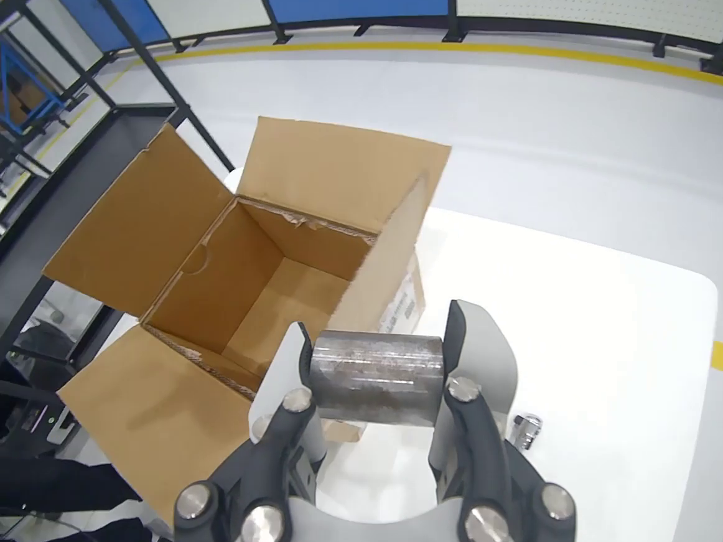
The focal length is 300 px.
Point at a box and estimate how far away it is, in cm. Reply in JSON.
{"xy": [185, 243], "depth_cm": 41.4}
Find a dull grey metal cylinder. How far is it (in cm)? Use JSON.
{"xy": [376, 381], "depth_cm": 10.7}
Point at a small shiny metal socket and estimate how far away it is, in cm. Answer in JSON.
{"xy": [527, 430], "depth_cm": 36.8}
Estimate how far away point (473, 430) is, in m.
0.07
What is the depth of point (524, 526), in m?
0.07
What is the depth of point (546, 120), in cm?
145.1
